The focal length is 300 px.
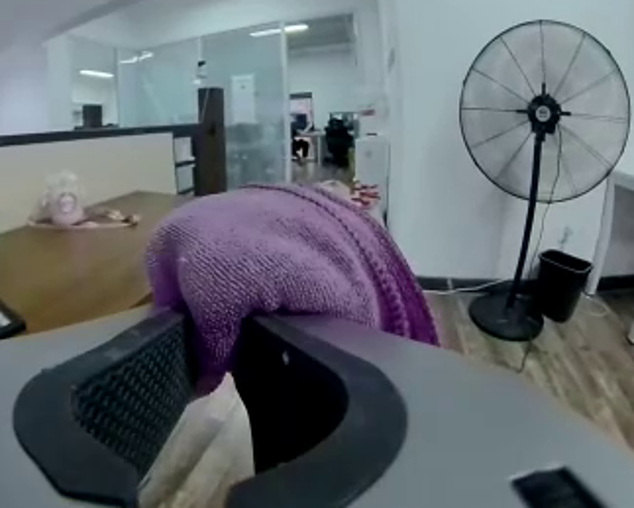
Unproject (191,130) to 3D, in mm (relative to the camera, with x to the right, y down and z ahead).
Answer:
(-736, -728, 1552)

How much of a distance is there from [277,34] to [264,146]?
62.21 inches

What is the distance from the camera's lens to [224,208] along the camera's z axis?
103 millimetres

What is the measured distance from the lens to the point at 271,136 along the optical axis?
378.4 centimetres

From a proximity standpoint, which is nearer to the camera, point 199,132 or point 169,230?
point 169,230

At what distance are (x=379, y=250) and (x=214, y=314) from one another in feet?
0.213

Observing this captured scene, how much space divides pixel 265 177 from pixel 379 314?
13.518 feet

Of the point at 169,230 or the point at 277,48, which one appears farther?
the point at 277,48

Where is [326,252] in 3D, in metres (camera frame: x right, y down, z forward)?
(0.003, -0.001, 0.108)

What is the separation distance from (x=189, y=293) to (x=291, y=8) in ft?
13.688

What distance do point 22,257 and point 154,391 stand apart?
707mm

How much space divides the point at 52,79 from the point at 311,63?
3796 mm

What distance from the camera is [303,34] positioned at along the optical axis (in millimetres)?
3512

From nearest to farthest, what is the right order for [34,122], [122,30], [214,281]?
[214,281]
[34,122]
[122,30]

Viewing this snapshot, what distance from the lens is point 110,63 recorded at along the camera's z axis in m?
3.160

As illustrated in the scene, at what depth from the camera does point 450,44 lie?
1.387 meters

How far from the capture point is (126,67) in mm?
3362

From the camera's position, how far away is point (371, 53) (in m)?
3.072

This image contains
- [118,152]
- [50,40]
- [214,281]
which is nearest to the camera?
[214,281]

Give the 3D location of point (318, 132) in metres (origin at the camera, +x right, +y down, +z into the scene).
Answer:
(0.100, -1.862, 4.435)

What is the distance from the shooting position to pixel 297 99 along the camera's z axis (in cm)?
425.0

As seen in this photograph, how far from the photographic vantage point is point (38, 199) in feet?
2.101
